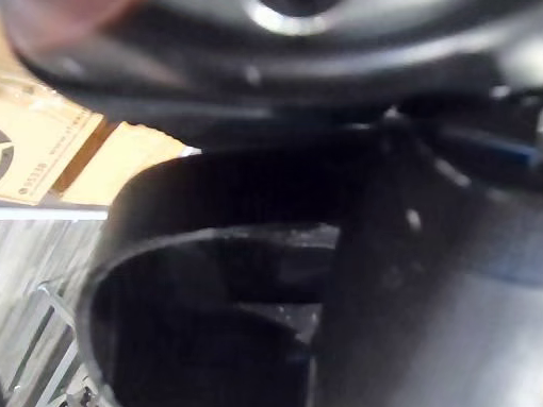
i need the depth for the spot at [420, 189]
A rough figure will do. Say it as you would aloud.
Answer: Five centimetres.
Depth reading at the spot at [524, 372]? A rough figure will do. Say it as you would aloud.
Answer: Four centimetres.
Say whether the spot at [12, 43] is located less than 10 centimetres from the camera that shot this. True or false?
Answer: True.
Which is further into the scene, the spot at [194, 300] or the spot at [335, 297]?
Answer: The spot at [194, 300].
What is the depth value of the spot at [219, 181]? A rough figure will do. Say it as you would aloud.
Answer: Seven centimetres.
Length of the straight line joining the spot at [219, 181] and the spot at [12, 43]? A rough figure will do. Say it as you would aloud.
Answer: Four centimetres.
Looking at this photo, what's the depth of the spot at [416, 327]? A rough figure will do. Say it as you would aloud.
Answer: Four centimetres.
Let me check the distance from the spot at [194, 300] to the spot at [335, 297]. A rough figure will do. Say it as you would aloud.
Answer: Seven centimetres.
